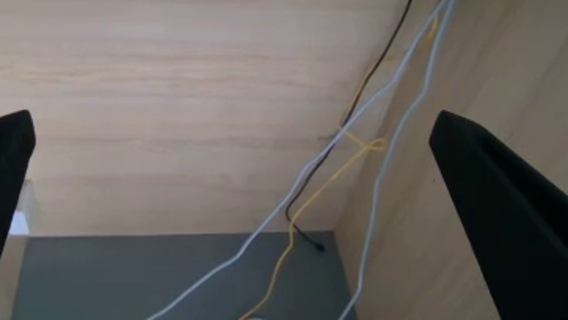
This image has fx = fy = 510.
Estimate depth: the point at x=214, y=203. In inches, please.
45.1 in

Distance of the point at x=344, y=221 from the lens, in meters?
1.220 m

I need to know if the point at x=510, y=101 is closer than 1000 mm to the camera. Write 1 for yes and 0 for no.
1

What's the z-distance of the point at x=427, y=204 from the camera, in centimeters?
92.7 cm

